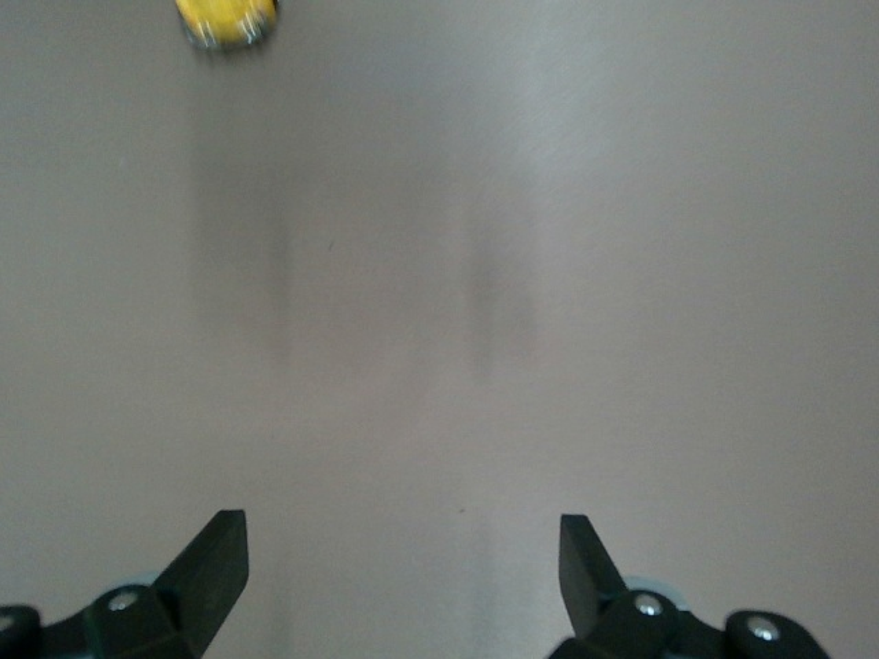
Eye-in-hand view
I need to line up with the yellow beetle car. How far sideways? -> Approximately 9.8 centimetres left.
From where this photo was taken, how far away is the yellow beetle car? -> About 25.4 centimetres.
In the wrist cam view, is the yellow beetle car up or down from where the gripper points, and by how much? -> About 19.7 centimetres up.
